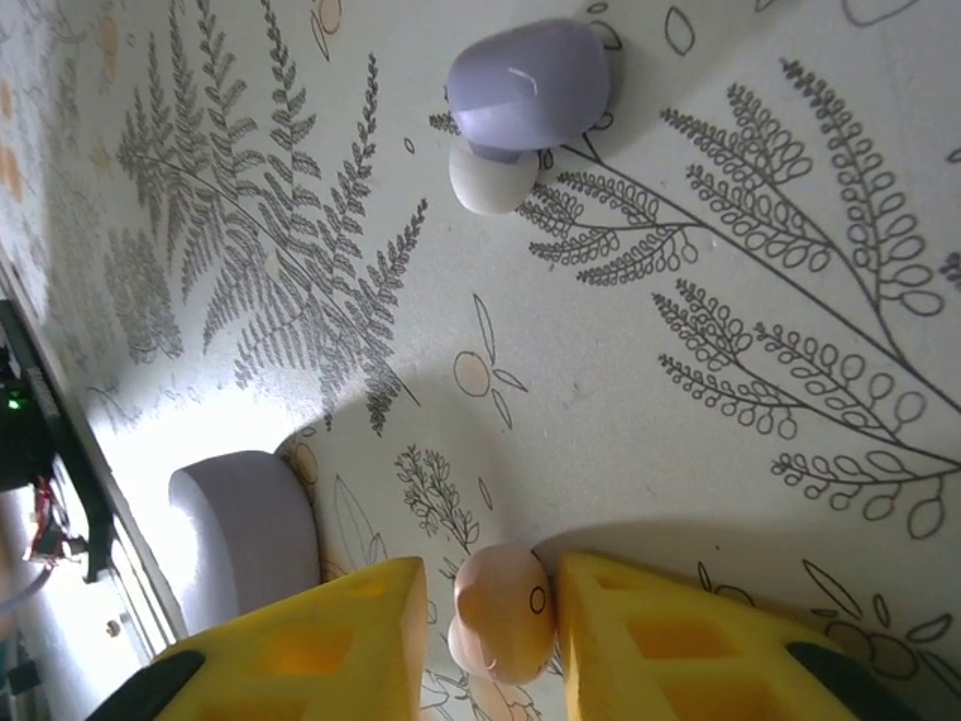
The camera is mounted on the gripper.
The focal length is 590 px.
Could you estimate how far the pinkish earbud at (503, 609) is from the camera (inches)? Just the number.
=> 3.5
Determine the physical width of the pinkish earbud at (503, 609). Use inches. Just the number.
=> 0.6
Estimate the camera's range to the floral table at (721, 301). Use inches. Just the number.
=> 2.7
